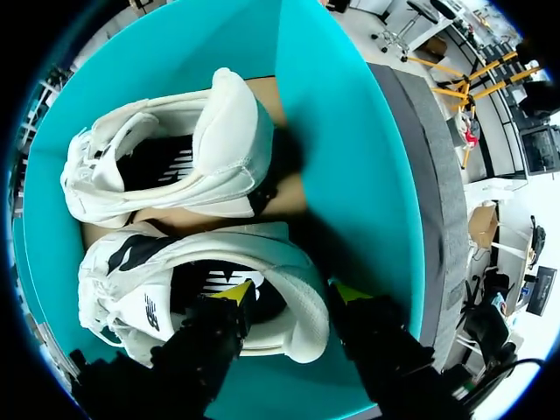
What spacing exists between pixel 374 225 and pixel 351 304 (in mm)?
38

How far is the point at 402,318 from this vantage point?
6.1 centimetres

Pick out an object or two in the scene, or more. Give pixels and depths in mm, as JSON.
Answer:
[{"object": "box wall", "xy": [332, 131], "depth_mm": 92}]

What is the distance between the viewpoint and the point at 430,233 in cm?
21.4

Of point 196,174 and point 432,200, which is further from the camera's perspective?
point 432,200

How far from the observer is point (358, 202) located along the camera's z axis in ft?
0.29

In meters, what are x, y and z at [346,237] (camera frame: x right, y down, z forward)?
(0.033, 0.014, 0.112)

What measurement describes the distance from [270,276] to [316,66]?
0.394 ft

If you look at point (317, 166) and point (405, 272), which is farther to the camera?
point (317, 166)

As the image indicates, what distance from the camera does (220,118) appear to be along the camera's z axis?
0.06 m

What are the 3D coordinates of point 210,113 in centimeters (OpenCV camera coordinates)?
(-3.1, -3.8, 5.5)

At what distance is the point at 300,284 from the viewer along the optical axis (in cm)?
8.5

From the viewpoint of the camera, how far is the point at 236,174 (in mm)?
90

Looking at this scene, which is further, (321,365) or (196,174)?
(321,365)

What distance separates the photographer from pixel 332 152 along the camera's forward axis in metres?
0.10

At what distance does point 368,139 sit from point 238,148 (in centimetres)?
5.4

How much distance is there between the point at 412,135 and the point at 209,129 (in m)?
0.27

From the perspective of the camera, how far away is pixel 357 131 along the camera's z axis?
0.230 feet
